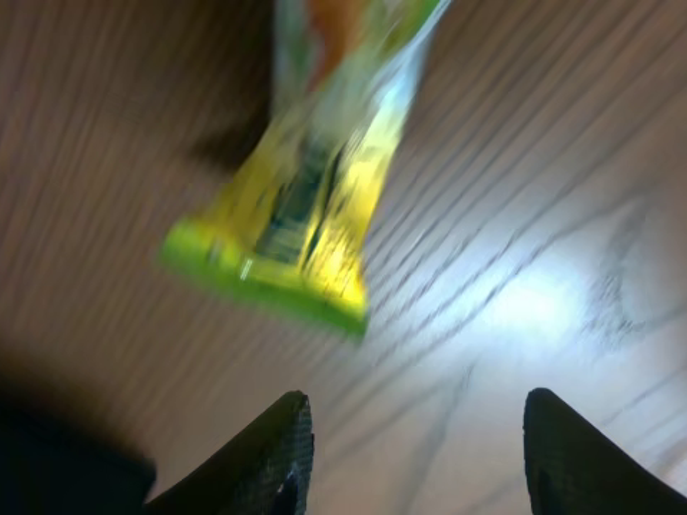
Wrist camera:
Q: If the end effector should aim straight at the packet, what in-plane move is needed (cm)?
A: Adjust 3.3 cm left and 2.8 cm up.
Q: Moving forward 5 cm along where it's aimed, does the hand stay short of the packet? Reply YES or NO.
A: NO
